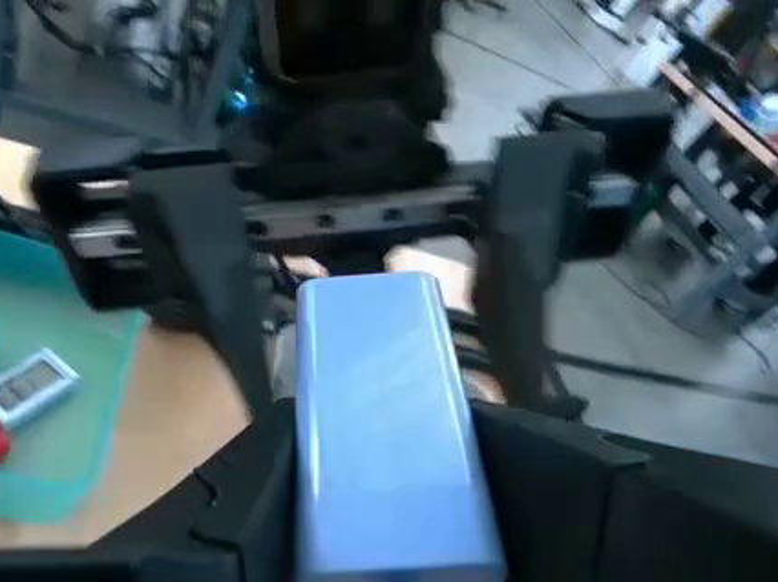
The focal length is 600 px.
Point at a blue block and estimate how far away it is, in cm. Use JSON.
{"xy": [399, 553], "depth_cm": 7.3}
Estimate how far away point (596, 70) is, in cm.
512.2
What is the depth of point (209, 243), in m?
0.150
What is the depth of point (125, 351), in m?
0.480
